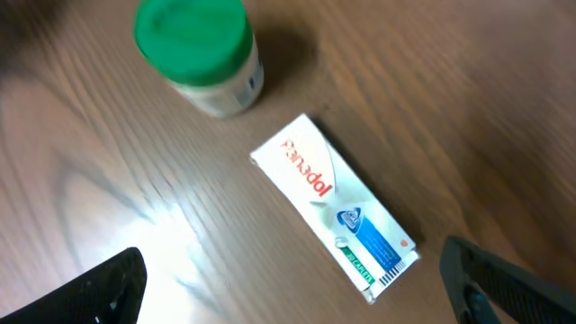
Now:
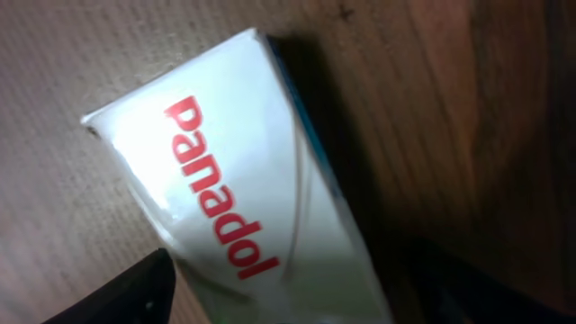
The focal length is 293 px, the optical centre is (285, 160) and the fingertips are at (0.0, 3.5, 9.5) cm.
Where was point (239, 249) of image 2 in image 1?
[317, 185]
